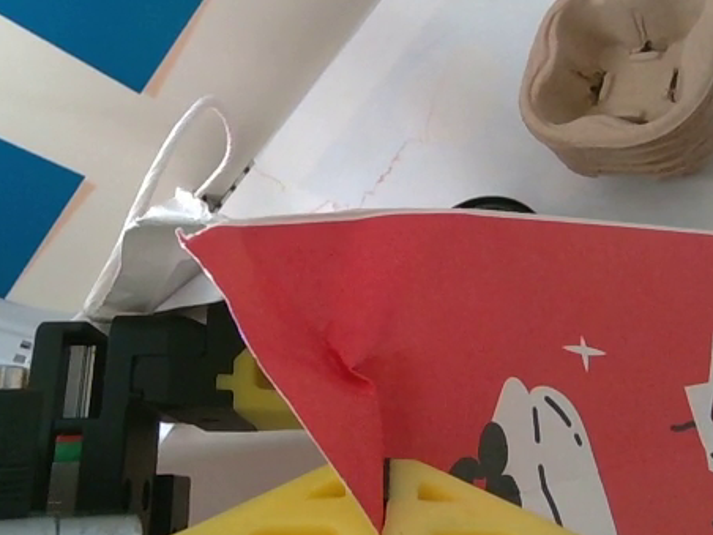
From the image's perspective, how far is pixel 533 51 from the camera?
364 mm

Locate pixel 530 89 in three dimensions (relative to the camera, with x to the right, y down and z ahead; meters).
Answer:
(0.102, -0.104, 0.357)

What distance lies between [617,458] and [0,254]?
812mm

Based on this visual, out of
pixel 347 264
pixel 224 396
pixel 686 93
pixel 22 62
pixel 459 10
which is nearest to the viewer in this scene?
pixel 347 264

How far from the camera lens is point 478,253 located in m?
0.131

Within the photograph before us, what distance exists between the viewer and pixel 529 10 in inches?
20.08

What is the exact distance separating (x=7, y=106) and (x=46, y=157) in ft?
0.227

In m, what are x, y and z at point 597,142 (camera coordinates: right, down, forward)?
(0.126, -0.065, 0.320)

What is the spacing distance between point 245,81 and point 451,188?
37.1 cm

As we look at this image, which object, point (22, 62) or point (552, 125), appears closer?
point (552, 125)

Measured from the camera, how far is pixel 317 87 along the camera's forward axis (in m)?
0.701

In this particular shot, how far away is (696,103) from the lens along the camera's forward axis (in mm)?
290

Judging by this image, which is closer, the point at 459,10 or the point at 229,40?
the point at 459,10

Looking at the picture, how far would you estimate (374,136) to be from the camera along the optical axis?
596mm

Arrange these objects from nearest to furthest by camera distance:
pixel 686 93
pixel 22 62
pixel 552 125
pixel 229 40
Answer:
pixel 686 93
pixel 552 125
pixel 22 62
pixel 229 40

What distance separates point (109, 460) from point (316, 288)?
0.055 metres

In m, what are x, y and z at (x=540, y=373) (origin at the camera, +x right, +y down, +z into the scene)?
(0.038, 0.022, 0.128)

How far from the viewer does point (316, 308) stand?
0.106m

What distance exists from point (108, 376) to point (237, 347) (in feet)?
0.089

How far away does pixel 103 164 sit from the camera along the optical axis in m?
0.752

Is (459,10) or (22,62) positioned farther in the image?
(22,62)

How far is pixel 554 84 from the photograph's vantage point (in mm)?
357

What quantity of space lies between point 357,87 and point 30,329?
1.261 feet
